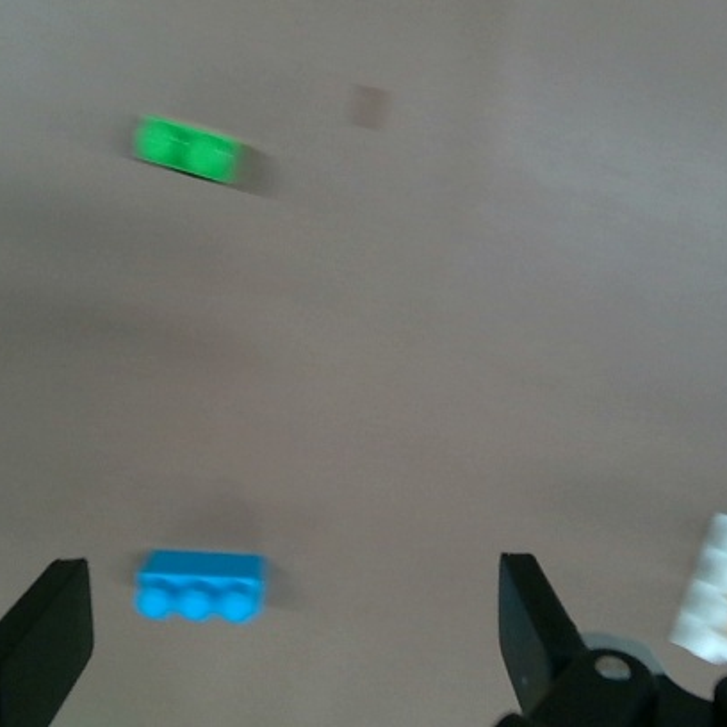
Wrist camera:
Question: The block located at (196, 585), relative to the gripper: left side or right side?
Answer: Left, as far as I can tell.

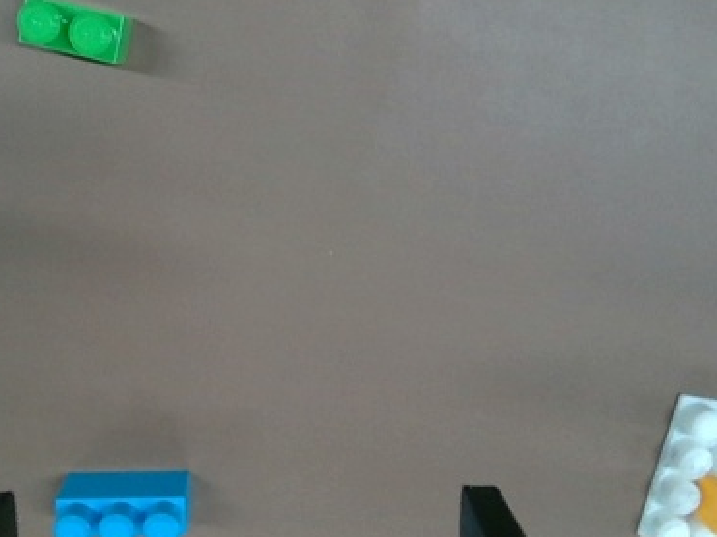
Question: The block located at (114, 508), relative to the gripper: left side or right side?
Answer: Left, as far as I can tell.

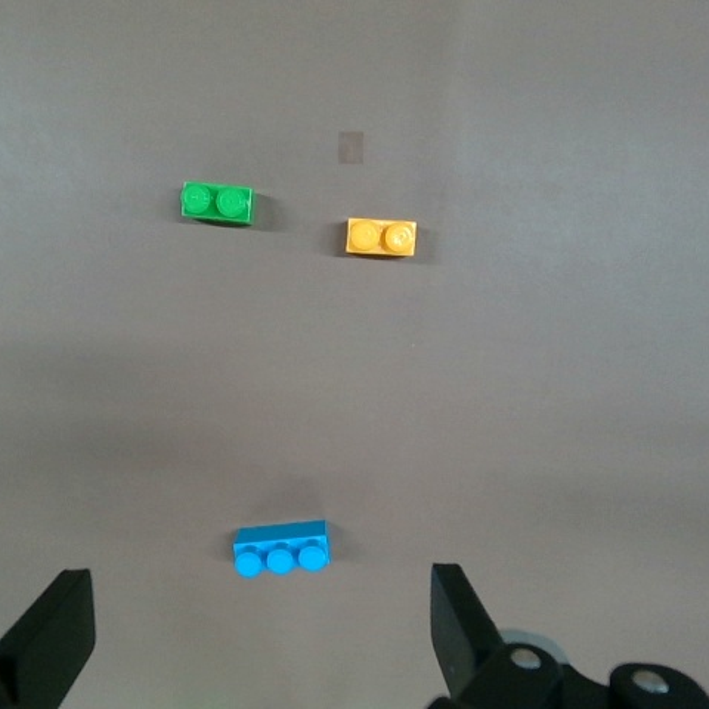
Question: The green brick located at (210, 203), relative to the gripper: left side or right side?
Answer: Left, as far as I can tell.

